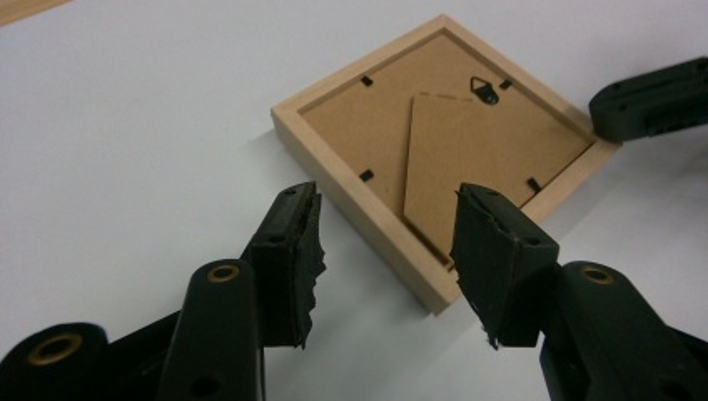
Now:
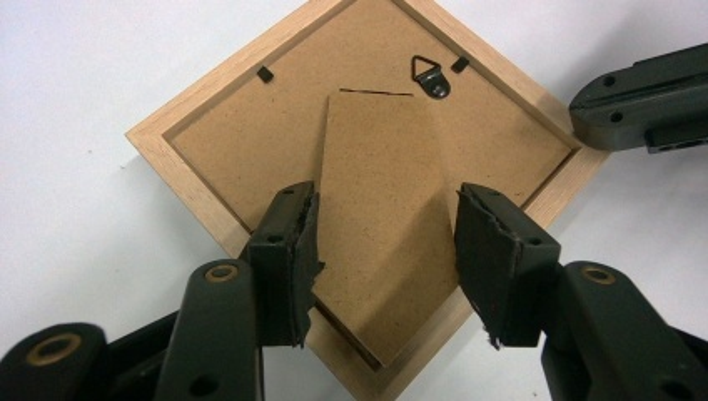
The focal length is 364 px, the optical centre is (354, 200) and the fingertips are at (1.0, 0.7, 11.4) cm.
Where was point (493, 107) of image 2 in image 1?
[530, 113]
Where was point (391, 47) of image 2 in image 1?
[456, 71]
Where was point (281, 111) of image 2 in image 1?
[378, 104]
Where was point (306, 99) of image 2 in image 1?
[396, 98]
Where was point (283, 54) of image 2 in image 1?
[379, 69]
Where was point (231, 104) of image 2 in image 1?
[342, 97]
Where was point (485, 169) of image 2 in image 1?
[525, 152]
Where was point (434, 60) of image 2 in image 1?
[487, 81]
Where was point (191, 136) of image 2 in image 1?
[315, 114]
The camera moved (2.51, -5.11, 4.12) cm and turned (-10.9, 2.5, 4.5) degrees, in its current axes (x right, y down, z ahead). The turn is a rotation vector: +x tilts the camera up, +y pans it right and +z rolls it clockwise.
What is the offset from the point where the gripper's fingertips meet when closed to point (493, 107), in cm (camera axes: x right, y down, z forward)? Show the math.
Same point in image 1: (530, 113)
Lens distortion: small
With the camera's turn undone = (530, 113) rotated by (10.9, -2.5, -4.5) degrees = (512, 24)
Parallax in y = 24 - 107 = -83 px
Pixels from centre = 24 - 200 = -176 px
Depth = (focal length * move down - pixels from centre * move ahead) / parallax = (364 * (-5.11) - (-176) * 4.12) / (-83) = (-1860.04 - (-725.12)) / (-83) = -1134.92 / (-83) = 13.7 cm
Right of the camera = (x - centre x) * depth / focal length = (493 - 354) * 13.7 / 364 = 5.2 cm
Down from the camera = (y - centre y) * depth / focal length = (107 - 200) * 13.7 / 364 = -3.5 cm
From the fingertips = (right, down, depth) - fingertips = (5.2, -3.5, 13.7) - (1.0, 0.7, 11.4) = (4.2, -4.2, 2.3) cm
Between the fingers? no
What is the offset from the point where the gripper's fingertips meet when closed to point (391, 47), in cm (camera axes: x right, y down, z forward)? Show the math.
Same point in image 1: (456, 71)
Lens distortion: small
With the camera's turn undone = (456, 71) rotated by (10.9, -2.5, -4.5) degrees = (434, -20)
Parallax in y = -20 - 47 = -67 px
Pixels from centre = -20 - 200 = -220 px
Depth = (focal length * move down - pixels from centre * move ahead) / parallax = (364 * (-5.11) - (-220) * 4.12) / (-67) = (-1860.04 - (-906.4)) / (-67) = -953.64 / (-67) = 14.2 cm
Right of the camera = (x - centre x) * depth / focal length = (391 - 354) * 14.2 / 364 = 1.4 cm
Down from the camera = (y - centre y) * depth / focal length = (47 - 200) * 14.2 / 364 = -6.0 cm
From the fingertips = (right, down, depth) - fingertips = (1.4, -6.0, 14.2) - (1.0, 0.7, 11.4) = (0.4, -6.7, 2.8) cm
Between the fingers? no
